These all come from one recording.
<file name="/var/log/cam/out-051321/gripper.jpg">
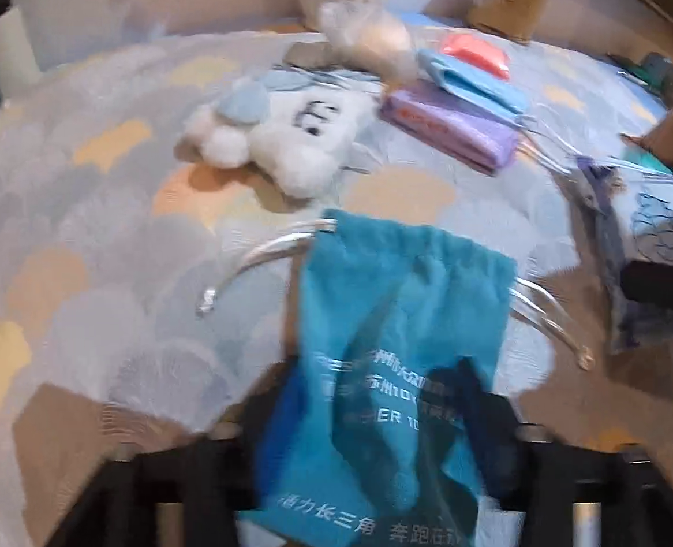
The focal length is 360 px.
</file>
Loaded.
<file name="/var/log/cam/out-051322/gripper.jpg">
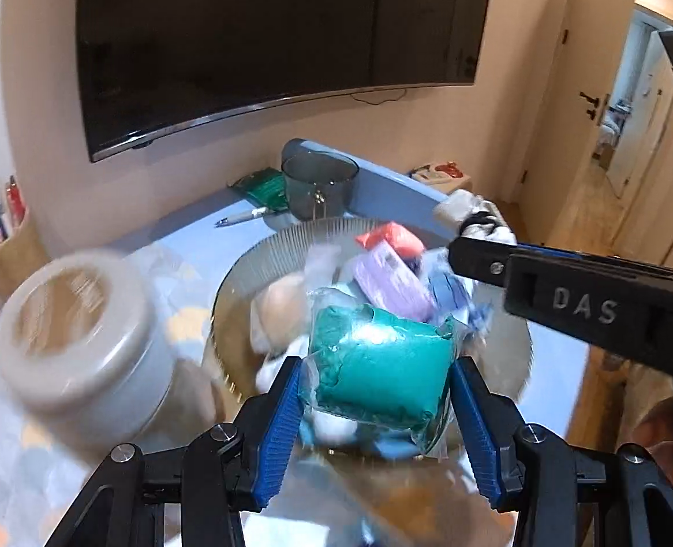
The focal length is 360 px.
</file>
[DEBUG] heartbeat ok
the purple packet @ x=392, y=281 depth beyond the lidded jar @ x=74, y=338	20.2 centimetres
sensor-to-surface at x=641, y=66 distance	241.9 centimetres
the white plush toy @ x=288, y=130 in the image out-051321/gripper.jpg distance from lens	14.9 centimetres
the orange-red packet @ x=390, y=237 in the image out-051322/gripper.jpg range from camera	32.9 centimetres
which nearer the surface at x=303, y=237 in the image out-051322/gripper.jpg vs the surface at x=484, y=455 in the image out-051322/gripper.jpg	The surface at x=484, y=455 in the image out-051322/gripper.jpg
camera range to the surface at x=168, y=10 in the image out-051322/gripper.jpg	25.2 centimetres
